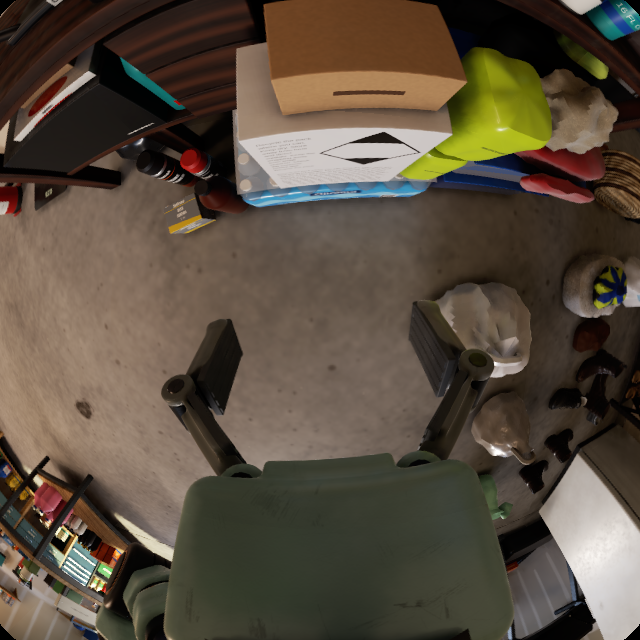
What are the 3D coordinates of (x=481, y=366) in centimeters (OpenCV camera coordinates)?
(6.0, 1.7, 8.6)

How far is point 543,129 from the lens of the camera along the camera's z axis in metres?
0.173

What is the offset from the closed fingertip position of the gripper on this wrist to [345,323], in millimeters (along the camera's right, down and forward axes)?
(79, 6, 702)

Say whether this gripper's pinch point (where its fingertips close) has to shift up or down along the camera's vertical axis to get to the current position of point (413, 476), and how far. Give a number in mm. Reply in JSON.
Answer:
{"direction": "down", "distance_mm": 28}

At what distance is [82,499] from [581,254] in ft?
10.838

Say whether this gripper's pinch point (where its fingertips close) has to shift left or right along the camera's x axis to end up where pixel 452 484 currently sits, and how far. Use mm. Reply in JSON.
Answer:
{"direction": "right", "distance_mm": 26}

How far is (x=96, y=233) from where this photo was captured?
2.392 ft

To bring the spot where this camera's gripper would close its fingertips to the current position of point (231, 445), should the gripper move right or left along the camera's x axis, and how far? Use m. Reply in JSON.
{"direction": "left", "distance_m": 0.030}

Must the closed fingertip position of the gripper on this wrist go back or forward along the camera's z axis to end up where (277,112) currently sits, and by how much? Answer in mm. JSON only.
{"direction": "forward", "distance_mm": 80}

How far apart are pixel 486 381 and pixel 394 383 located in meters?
0.870

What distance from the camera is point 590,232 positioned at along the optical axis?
702 millimetres

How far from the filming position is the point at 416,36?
0.126 meters

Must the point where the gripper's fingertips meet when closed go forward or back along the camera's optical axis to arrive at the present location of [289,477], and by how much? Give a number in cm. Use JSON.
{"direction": "back", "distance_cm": 8.2}

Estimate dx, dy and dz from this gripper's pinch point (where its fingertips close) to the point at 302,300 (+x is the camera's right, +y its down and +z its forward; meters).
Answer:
(-0.056, -0.065, 0.679)

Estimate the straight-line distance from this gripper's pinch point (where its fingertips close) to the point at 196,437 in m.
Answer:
0.080

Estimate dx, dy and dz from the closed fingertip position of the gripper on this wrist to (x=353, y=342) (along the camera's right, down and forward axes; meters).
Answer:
(0.107, 0.068, 0.722)

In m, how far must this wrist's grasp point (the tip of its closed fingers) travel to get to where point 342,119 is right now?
0.228

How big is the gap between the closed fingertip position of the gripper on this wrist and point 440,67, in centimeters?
24.3

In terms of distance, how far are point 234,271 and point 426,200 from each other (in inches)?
24.92

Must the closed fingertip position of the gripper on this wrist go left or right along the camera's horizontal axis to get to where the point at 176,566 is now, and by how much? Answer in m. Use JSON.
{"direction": "left", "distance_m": 0.031}
